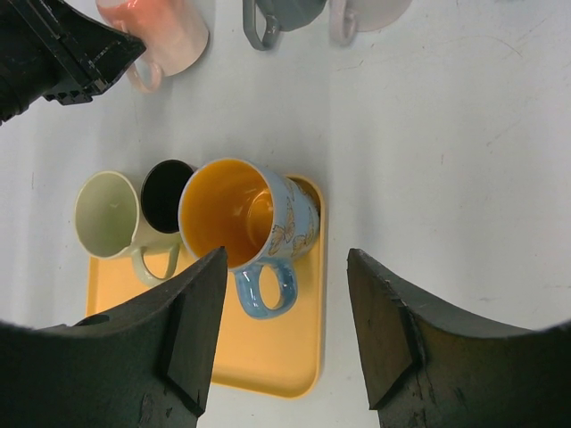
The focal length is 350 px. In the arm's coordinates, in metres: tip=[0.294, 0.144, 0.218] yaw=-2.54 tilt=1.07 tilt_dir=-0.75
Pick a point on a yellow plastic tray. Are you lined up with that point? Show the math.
Yellow plastic tray: pixel (270, 357)
Where the gripper would land if lowered vertically: (370, 260)
Offset right in the image ≈ -0.105 m
Offset up in the image ≈ -0.098 m
Image right, in the arm's axes = (cos(yaw), sin(yaw)) = (cos(-2.54), sin(-2.54)) = (-0.824, -0.566)
Image up, in the arm's axes = (-sin(yaw), cos(yaw)) = (0.566, -0.824)
Move = offset right × image right + offset up × image up = -0.105 × (-0.824, -0.566) + (-0.098) × (0.566, -0.824) = (0.031, 0.140) m
New position = tip + move = (0.294, 0.144) + (0.031, 0.140) = (0.325, 0.284) m
Distance to move = √(0.031² + 0.140²) = 0.143 m
Lined up (within 0.02 m)? 0.143 ≥ 0.02, so no
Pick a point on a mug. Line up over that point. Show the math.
Mug: pixel (238, 207)
Where the gripper would land if lowered vertically: (370, 260)
Offset right in the image ≈ -0.119 m
Offset up in the image ≈ 0.053 m
Image right, in the arm's axes = (cos(yaw), sin(yaw)) = (cos(-2.54), sin(-2.54)) = (-0.824, -0.566)
Image up, in the arm's axes = (-sin(yaw), cos(yaw)) = (0.566, -0.824)
Move = offset right × image right + offset up × image up = -0.119 × (-0.824, -0.566) + 0.053 × (0.566, -0.824) = (0.128, 0.024) m
New position = tip + move = (0.294, 0.144) + (0.128, 0.024) = (0.422, 0.168) m
Distance to move = √(0.128² + 0.024²) = 0.130 m
Lined up before the move (within 0.02 m)? 0.130 ≥ 0.02, so no
